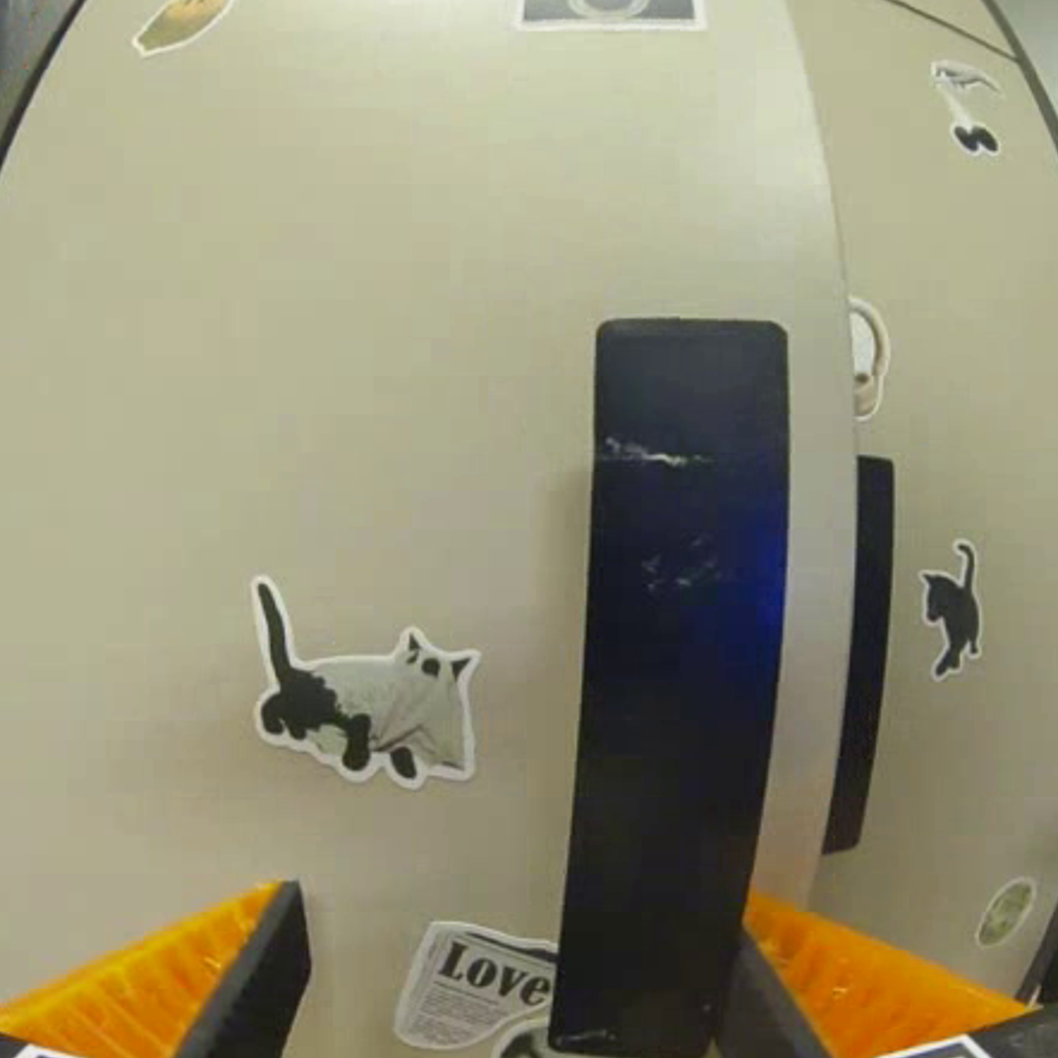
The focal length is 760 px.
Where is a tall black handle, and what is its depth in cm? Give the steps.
Position in the image: (676, 690)
Edge pixels: (582, 683), (773, 696)
Span in pixels = √((773 - 582)² + (696 - 683)²) = 191 px
Real span ≈ 3.0 cm
Depth = focal length · real span / span in pixels = 760 · 3.0 / 191 = 11.9 cm
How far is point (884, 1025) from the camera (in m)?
0.079
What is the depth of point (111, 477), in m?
0.161
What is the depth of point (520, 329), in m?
0.145
